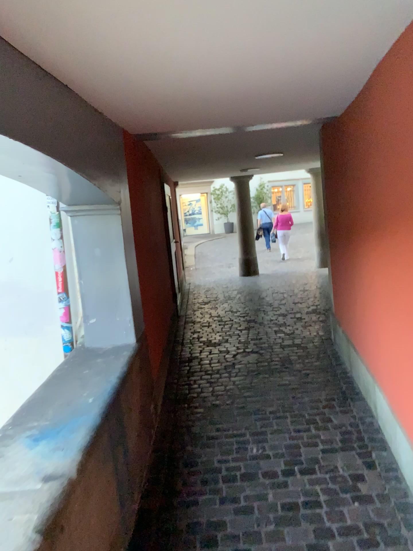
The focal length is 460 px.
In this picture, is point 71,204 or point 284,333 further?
point 284,333

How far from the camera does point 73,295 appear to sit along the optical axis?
9.09 ft

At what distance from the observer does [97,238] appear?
2.71m

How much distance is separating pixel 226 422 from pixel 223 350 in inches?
62.5

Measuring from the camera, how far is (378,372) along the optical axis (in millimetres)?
2682

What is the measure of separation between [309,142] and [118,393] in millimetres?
2810

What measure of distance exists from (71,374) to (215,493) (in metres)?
0.93

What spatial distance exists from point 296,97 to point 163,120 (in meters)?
0.82

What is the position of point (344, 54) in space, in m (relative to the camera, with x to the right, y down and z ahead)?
(0.55, -0.85, 1.81)

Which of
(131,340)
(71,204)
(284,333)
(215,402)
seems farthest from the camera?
(284,333)

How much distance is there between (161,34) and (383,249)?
5.07ft

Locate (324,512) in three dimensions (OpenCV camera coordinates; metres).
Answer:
(0.54, 1.10, 2.08)

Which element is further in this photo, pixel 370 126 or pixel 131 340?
pixel 131 340

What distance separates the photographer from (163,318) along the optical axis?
409cm

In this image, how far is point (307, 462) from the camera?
8.14 feet

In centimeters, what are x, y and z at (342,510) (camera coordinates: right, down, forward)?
(62, 109, 208)

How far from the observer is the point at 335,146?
338cm

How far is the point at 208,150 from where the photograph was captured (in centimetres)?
439

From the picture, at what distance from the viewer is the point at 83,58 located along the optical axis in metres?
1.55

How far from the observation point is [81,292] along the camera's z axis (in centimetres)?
276

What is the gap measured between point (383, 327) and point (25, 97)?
2.05 metres

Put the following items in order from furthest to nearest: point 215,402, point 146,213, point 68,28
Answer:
point 146,213, point 215,402, point 68,28

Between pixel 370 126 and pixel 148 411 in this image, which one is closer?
pixel 370 126
